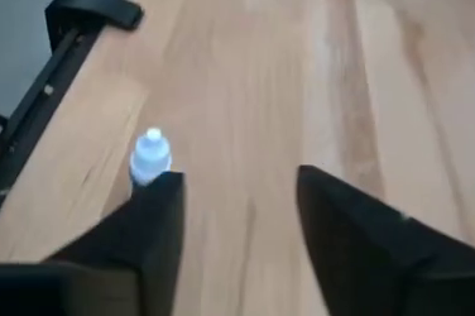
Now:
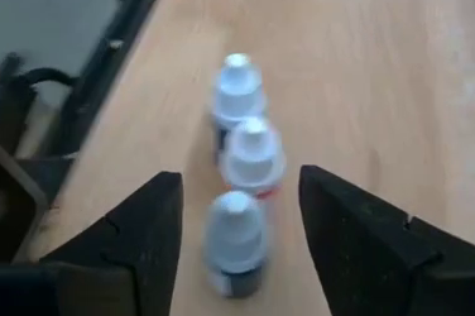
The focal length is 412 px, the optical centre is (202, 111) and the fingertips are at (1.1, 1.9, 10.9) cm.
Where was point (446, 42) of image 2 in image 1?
[316, 117]
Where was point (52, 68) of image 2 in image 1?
out of view
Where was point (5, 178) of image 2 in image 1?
out of view
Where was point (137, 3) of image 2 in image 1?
[70, 51]
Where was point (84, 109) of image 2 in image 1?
[12, 148]
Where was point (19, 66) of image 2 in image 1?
out of view
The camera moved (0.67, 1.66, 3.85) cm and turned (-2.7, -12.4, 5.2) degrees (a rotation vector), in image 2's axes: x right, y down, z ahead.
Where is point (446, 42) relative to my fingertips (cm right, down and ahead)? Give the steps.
Same point in image 1: (316, 117)
Lens distortion: small
Without the rotation = (316, 117) rotated by (2.7, 12.4, -5.2) degrees = (419, 82)
Parallax in y = 82 - 42 = 40 px
Pixels from centre = 82 - 111 = -29 px
Depth = (focal length * move down - pixels from centre * move ahead) / parallax = (412 * 1.66 - (-29) * 3.85) / 40 = (683.92 - (-111.65)) / 40 = 795.57 / 40 = 19.9 cm
Right of the camera = (x - centre x) * depth / focal length = (446 - 202) * 19.9 / 412 = 11.8 cm
Down from the camera = (y - centre y) * depth / focal length = (42 - 111) * 19.9 / 412 = -3.3 cm
From the fingertips = (right, down, depth) - fingertips = (11.8, -3.3, 19.9) - (1.1, 1.9, 10.9) = (10.7, -5.2, 9.0) cm
If I closed now, would that point be between the fingertips? no
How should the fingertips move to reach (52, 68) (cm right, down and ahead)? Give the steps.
Same point in image 1: out of view, so can't triangulate
Depth ≈ 18.0 cm
Right of the camera = (x - centre x) * depth / focal length = (52 - 202) * 18.0 / 412 = -6.6 cm
Down from the camera = (y - centre y) * depth / focal length = (68 - 111) * 18.0 / 412 = -1.9 cm
From the fingertips = (right, down, depth) - fingertips = (-6.6, -1.9, 18.0) - (1.1, 1.9, 10.9) = (-7.7, -3.8, 7.1) cm
If I closed now, would that point be between the fingertips? no
